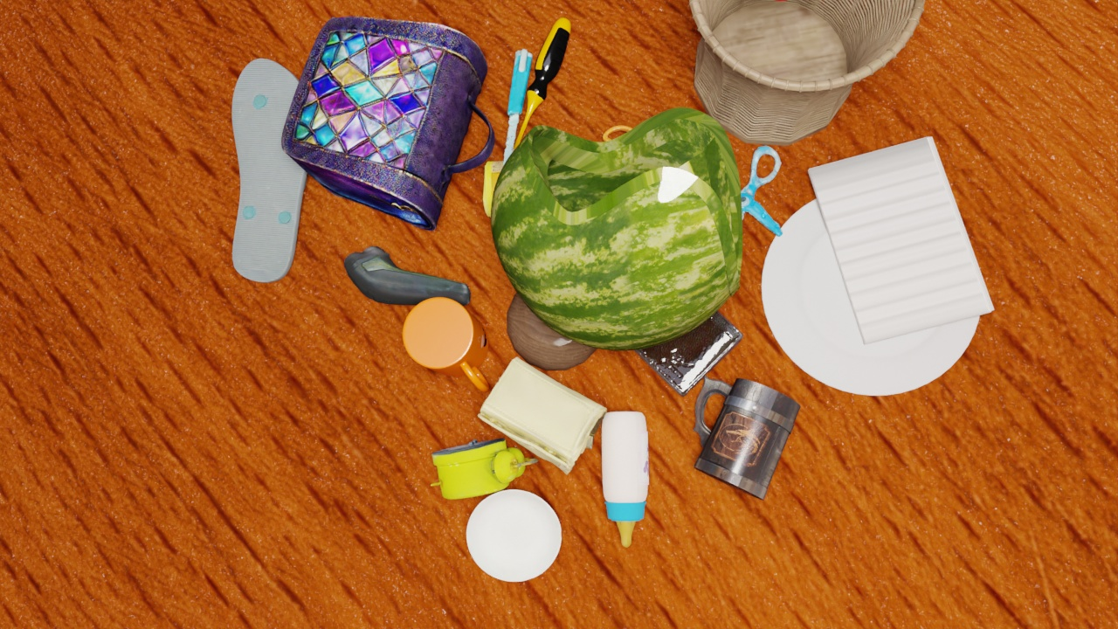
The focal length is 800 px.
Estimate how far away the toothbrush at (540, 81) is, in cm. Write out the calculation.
Edges: (569, 20), (515, 143)
Real size across the view ≈ 16.4 cm
Apparent size = sqrt((569 - 515)^2 + (143 - 20)^2) = 134 px
Depth = focal length * real size / apparent size = 800 * 16.4 / 134 = 97.9 cm
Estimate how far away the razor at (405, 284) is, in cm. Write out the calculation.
Edges: (348, 255), (466, 304)
Real size across the view ≈ 15.1 cm
Apparent size = sqrt((466 - 348)^2 + (304 - 255)^2) = 128 px
Depth = focal length * real size / apparent size = 800 * 15.1 / 128 = 94.4 cm
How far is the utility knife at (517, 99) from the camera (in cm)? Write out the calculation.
Edges: (525, 49), (508, 157)
Real size across the view ≈ 13.0 cm
Apparent size = sqrt((525 - 508)^2 + (157 - 49)^2) = 109 px
Depth = focal length * real size / apparent size = 800 * 13.0 / 109 = 95.4 cm
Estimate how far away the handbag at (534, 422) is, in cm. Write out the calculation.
Edges: (492, 387), (592, 447)
Real size across the view ≈ 12.5 cm
Apparent size = sqrt((592 - 492)^2 + (447 - 387)^2) = 117 px
Depth = focal length * real size / apparent size = 800 * 12.5 / 117 = 85.5 cm
